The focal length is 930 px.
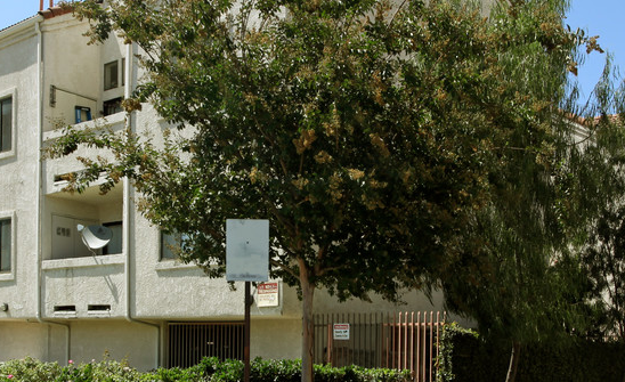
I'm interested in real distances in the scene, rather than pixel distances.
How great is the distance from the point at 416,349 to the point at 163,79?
264 inches

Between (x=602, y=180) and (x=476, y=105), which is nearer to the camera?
(x=476, y=105)

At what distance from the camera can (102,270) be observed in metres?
21.1

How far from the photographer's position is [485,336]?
15.7 meters

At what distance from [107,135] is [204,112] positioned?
1681 mm

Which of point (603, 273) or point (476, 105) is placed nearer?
point (476, 105)

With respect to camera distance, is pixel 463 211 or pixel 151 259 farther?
pixel 151 259

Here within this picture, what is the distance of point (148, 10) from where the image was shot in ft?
41.2

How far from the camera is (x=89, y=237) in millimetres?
21927

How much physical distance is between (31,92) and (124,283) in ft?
19.5

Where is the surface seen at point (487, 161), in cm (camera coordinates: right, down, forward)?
(230, -39, 1226)

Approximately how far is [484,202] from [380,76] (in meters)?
2.12

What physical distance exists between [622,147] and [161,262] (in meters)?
9.74

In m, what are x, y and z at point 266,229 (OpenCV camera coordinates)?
(-0.55, 0.46, 11.07)

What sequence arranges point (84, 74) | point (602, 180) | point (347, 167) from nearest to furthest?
point (347, 167)
point (602, 180)
point (84, 74)

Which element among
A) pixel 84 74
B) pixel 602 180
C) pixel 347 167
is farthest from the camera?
pixel 84 74

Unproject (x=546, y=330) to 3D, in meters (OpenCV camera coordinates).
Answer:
(3.90, 2.31, 15.56)

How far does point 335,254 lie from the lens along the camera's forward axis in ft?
40.4

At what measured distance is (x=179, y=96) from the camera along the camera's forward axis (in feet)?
40.1

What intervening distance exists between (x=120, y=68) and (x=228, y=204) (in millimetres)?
13225

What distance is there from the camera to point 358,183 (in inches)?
436

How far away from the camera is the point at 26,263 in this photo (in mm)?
23088

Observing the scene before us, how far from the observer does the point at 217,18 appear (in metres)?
12.4
